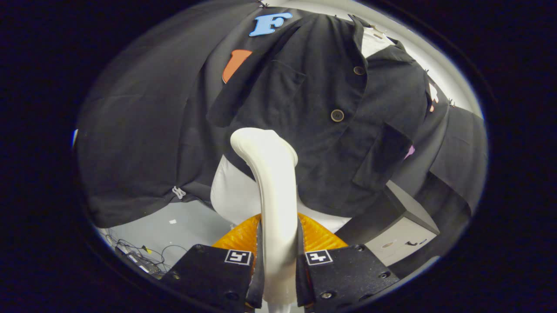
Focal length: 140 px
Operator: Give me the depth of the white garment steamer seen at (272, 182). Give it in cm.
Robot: 12.0 centimeters.
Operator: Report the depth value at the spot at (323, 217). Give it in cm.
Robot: 25.7 centimeters.
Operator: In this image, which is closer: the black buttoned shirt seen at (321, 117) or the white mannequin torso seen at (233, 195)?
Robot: The black buttoned shirt.
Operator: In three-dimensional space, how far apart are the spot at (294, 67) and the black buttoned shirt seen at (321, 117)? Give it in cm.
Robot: 11.1 centimeters.
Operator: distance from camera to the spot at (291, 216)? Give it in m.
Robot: 0.108 meters.
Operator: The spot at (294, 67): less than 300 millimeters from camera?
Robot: Yep.
